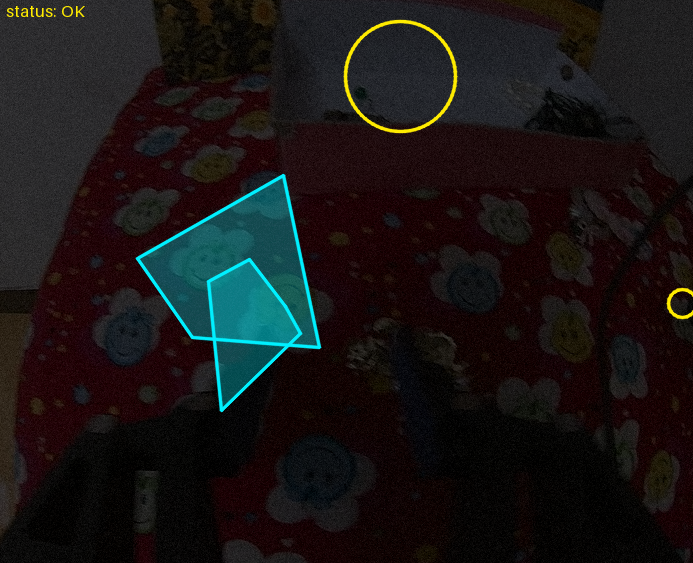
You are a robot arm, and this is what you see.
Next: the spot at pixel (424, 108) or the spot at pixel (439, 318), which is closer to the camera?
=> the spot at pixel (439, 318)
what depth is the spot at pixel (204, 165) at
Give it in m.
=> about 0.197m
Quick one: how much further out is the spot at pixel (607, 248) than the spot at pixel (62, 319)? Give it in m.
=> about 0.048m
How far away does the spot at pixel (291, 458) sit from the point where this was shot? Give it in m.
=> about 0.118m
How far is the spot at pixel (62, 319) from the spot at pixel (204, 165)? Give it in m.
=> about 0.129m
